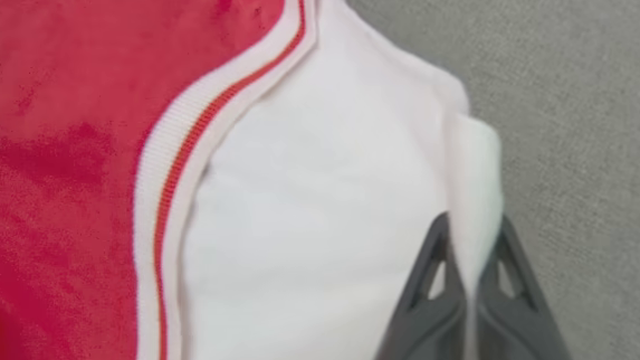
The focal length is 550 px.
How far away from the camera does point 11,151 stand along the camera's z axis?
0.731ft

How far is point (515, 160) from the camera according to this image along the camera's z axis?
22.4 centimetres

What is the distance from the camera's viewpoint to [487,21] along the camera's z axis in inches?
9.67

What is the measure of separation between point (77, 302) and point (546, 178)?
0.181m

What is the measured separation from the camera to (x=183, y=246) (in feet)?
0.682

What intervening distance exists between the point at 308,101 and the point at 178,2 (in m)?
0.070

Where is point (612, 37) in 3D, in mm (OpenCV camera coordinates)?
(142, -72, 247)

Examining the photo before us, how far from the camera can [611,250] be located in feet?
0.700

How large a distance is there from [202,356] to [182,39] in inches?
4.72

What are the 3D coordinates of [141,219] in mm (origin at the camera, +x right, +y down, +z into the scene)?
(-61, 14, 213)

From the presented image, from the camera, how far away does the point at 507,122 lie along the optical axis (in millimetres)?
228

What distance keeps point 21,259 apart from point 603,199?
221 millimetres

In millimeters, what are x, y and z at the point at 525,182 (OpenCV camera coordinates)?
(86, 1, 221)

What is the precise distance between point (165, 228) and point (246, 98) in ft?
0.180

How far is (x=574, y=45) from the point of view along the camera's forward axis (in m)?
0.243

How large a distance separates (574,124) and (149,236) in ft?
0.584

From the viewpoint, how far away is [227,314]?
0.651ft

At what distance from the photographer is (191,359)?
0.660 ft
